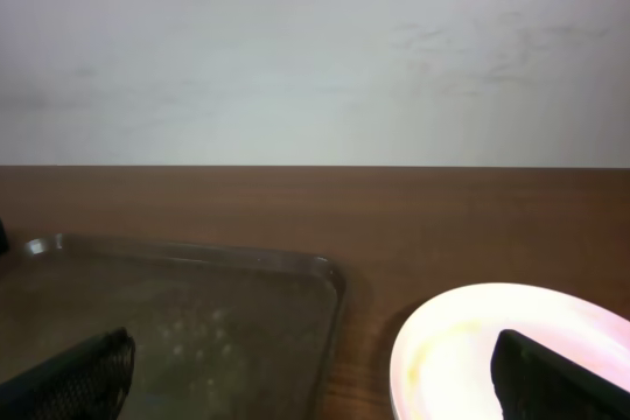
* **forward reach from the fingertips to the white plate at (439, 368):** 13 cm
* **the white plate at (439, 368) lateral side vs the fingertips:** Right
